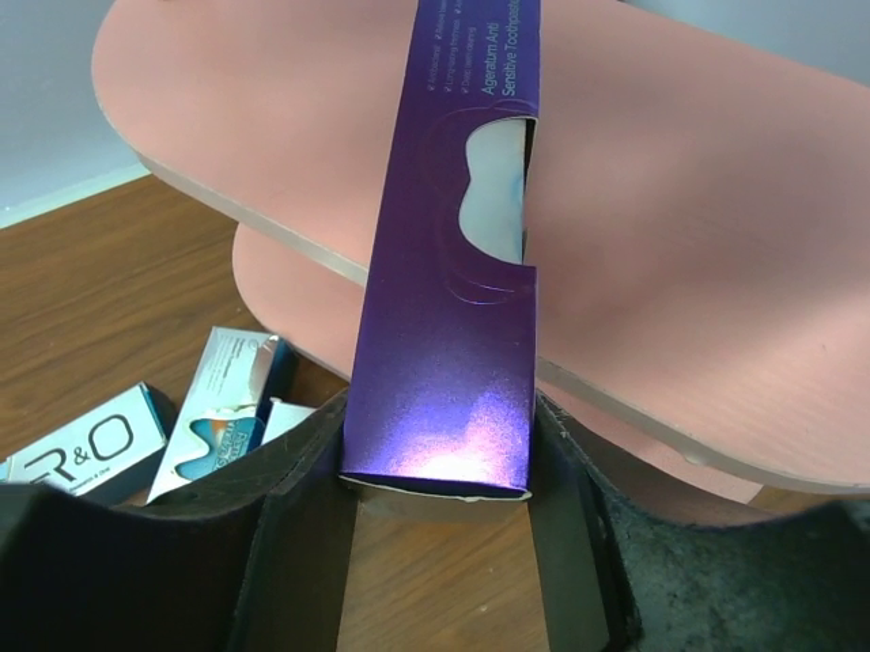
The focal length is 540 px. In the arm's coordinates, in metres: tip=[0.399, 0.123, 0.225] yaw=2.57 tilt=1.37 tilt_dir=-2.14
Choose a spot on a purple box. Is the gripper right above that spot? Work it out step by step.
Purple box: pixel (442, 387)
Where the gripper would land: (440, 398)
Error right in the picture ~ 0.001 m
Error up in the picture ~ -0.008 m, after correcting for the viewing angle (in raw pixels, the point is above the landing spot)
Picture right, in the arm's axes = (cos(yaw), sin(yaw)) = (cos(2.57), sin(2.57)) = (-0.841, 0.541)
Picture up, in the arm's axes = (-sin(yaw), cos(yaw)) = (-0.541, -0.841)
Move = error right * picture right + error up * picture up = 0.001 * (-0.841, 0.541) + (-0.008) * (-0.541, -0.841) = (0.003, 0.007) m
Target = tip + move = (0.399, 0.123) + (0.003, 0.007) = (0.402, 0.130) m
Distance to move = sqrt(0.003**2 + 0.007**2) = 0.008 m
Lined up (within 0.02 m)? 0.008 < 0.02, so yes
